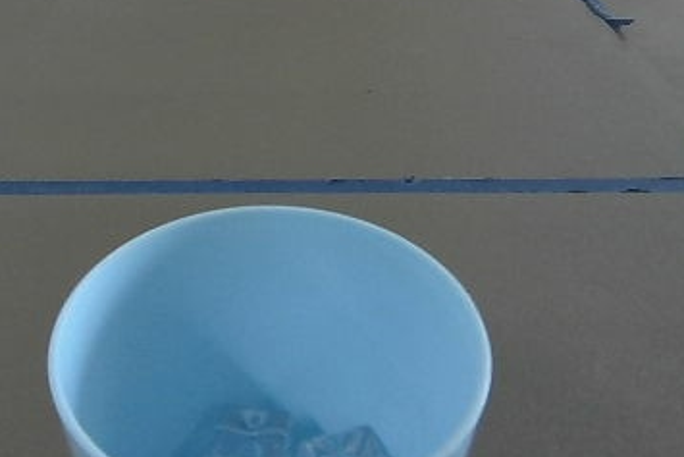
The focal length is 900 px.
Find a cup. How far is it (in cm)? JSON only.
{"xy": [311, 313], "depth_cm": 19.8}
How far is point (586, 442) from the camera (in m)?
0.247
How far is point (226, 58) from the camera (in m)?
0.461
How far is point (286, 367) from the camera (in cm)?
20.4
